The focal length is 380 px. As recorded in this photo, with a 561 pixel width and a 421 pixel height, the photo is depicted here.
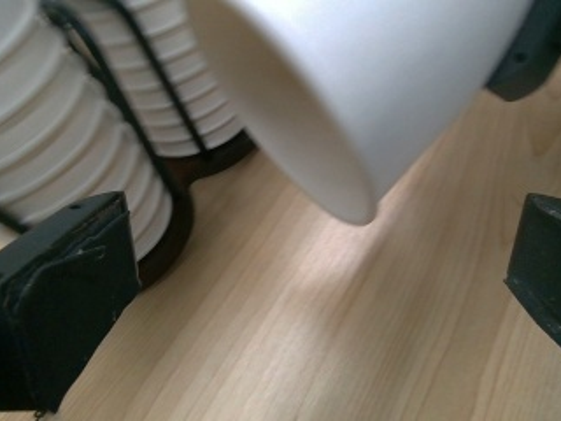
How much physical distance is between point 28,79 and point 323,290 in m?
0.16

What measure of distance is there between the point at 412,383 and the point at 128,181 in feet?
0.56

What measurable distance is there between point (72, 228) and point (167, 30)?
0.16 m

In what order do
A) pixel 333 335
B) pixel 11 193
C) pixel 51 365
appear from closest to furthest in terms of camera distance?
pixel 51 365 < pixel 11 193 < pixel 333 335

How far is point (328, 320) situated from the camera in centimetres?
19.5

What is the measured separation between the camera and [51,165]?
0.536 feet

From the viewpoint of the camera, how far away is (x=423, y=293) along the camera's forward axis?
0.635 feet

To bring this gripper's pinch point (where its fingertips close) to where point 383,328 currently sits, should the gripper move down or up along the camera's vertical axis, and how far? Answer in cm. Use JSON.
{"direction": "down", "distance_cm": 5.2}

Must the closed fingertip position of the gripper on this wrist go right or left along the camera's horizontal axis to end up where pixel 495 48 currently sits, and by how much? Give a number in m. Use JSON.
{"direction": "right", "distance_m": 0.046}

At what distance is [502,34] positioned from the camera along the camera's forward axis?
0.10 metres

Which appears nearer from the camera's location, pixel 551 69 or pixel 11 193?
pixel 551 69

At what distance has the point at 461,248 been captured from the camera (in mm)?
203

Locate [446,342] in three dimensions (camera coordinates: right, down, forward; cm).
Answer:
(7.9, 6.3, 17.8)

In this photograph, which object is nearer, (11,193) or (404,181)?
(11,193)

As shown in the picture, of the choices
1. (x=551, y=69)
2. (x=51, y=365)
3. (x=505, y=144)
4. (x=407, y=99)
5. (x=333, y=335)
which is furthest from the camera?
(x=505, y=144)

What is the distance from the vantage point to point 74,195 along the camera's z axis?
17.5 centimetres

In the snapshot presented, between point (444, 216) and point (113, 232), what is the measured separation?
0.617 feet

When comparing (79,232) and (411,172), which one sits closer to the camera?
(79,232)

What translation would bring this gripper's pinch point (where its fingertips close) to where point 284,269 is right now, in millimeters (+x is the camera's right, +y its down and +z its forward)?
(-12, 26, 105)

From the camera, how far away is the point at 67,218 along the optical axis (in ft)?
0.25

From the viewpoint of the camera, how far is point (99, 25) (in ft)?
0.63

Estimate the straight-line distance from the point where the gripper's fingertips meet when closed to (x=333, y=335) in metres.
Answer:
0.10

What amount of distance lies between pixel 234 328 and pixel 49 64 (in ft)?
0.48

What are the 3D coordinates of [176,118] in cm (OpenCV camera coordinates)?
(-6.4, -5.7, 23.8)

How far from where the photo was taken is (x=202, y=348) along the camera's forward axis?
0.20 meters

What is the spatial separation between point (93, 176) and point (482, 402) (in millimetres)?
202

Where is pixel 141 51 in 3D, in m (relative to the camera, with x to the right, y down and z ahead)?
(-0.072, -0.082, 0.199)
